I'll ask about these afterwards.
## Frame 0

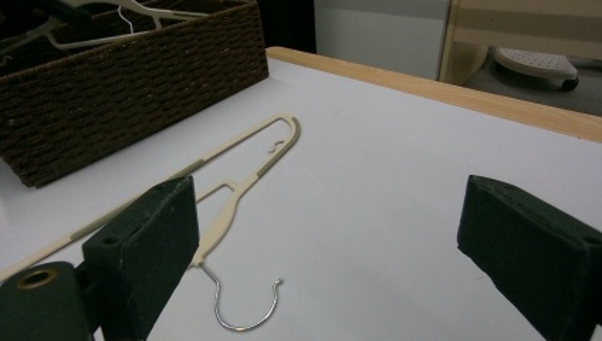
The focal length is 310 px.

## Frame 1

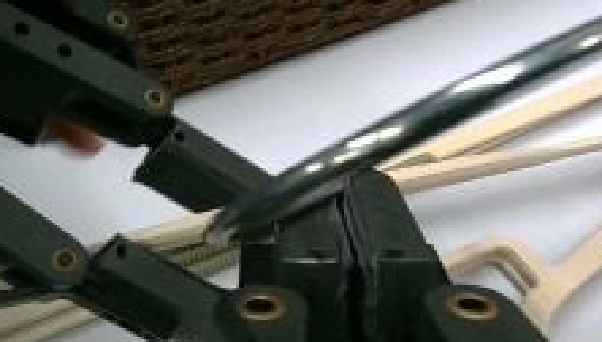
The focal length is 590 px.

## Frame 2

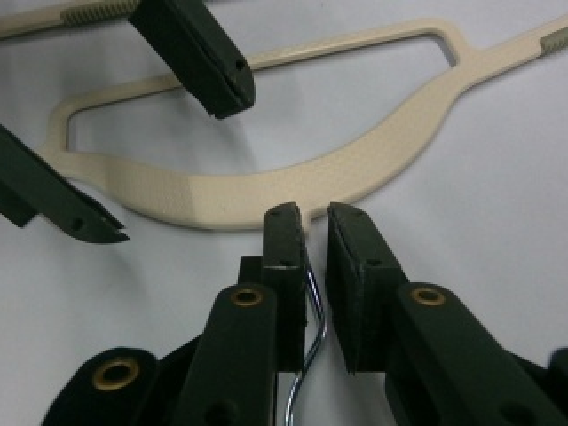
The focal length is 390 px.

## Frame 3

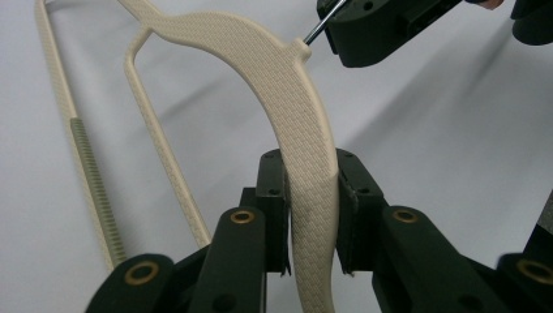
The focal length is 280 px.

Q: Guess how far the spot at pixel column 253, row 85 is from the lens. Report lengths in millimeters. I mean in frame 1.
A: 334 millimeters
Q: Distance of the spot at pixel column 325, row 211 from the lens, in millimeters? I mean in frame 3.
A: 80 millimeters
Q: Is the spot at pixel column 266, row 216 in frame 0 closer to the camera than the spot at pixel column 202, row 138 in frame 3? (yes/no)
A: no
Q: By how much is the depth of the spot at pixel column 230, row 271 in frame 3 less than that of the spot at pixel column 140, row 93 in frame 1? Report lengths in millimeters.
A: 95 millimeters
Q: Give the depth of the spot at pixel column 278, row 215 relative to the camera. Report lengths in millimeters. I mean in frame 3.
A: 73 millimeters
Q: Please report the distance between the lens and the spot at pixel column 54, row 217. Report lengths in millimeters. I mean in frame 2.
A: 86 millimeters
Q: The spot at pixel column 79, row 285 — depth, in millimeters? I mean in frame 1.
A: 127 millimeters
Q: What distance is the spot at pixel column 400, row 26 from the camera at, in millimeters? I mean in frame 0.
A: 1423 millimeters
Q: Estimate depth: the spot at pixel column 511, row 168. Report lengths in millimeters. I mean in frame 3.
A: 182 millimeters
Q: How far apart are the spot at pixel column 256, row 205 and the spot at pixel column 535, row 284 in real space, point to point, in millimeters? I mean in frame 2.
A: 78 millimeters
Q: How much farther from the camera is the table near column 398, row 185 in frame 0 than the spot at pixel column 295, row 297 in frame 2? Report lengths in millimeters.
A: 228 millimeters
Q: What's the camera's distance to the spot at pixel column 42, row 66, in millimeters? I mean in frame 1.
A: 138 millimeters
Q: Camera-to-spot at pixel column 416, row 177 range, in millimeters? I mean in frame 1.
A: 256 millimeters
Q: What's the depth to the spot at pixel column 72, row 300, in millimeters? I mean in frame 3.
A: 130 millimeters
